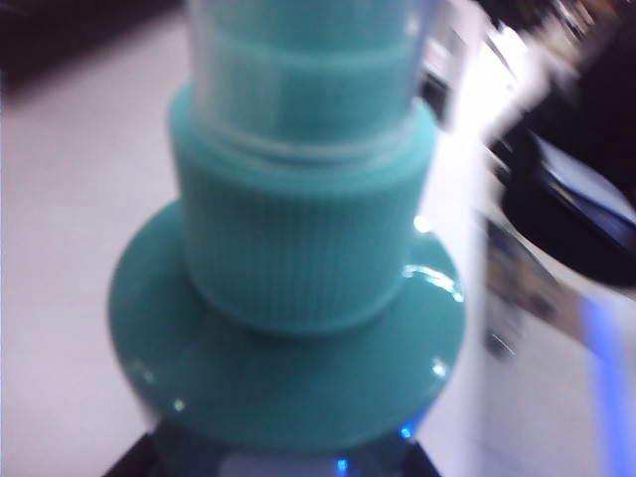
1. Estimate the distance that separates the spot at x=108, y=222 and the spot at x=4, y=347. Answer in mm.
75 millimeters.
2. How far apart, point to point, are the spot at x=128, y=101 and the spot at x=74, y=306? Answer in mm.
148 millimeters.
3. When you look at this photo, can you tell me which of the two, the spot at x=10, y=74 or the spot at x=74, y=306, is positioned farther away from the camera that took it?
The spot at x=10, y=74.
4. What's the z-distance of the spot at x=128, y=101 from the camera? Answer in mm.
285 millimeters.
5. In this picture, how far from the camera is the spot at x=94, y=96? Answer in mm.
274 millimeters.
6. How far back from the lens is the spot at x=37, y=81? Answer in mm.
255 millimeters.
